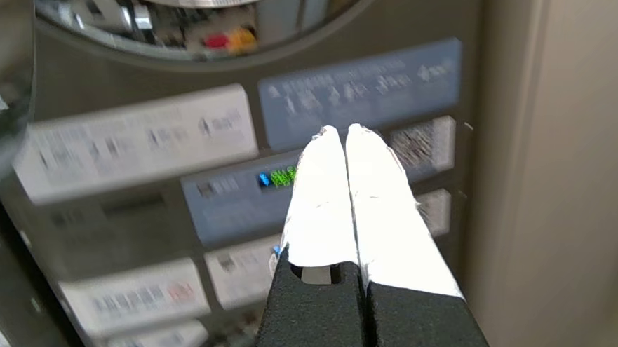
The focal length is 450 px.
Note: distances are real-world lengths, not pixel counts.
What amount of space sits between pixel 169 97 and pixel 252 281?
12.70 inches

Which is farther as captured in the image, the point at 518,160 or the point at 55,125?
the point at 518,160

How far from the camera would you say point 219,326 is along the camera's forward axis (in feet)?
2.44

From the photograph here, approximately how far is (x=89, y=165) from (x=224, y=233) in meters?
0.20

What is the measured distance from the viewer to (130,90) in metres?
0.51

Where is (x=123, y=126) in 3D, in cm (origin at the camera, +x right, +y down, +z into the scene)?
(-21.5, -5.5, 52.9)

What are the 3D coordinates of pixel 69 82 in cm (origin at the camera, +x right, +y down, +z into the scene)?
(-25.8, -9.9, 49.0)

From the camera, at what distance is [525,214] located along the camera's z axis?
32.00 inches

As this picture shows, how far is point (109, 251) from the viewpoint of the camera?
62.0 cm

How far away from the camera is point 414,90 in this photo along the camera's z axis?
0.62 metres

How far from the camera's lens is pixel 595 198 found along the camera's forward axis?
846mm

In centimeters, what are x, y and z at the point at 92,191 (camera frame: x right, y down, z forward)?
(-26.8, 2.1, 56.6)

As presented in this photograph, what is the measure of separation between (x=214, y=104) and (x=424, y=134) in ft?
1.01

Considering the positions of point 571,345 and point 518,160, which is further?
point 571,345

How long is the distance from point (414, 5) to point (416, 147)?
20.6 cm

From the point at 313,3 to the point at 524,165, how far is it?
45.7 cm

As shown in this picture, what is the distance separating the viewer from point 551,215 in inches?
32.86

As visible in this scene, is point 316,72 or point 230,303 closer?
point 316,72

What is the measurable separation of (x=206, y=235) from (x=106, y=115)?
21.6 cm

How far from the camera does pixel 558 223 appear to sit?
2.803 ft

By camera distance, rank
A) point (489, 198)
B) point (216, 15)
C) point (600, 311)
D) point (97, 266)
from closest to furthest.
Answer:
point (216, 15)
point (97, 266)
point (489, 198)
point (600, 311)

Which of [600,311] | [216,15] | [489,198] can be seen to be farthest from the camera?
[600,311]

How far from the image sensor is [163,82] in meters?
0.51
